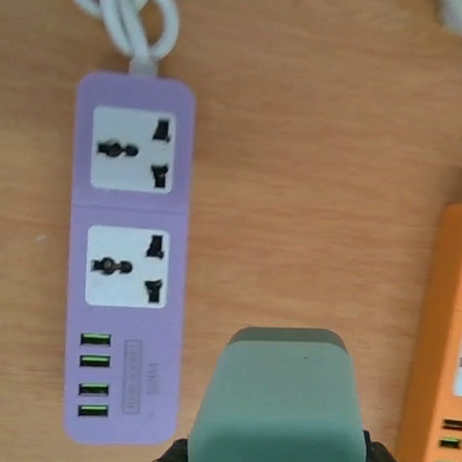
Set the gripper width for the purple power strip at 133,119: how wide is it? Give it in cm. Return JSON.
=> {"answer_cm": 4.8}
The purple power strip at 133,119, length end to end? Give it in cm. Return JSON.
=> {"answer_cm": 15.7}
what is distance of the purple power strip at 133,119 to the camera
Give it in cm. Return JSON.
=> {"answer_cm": 21.1}
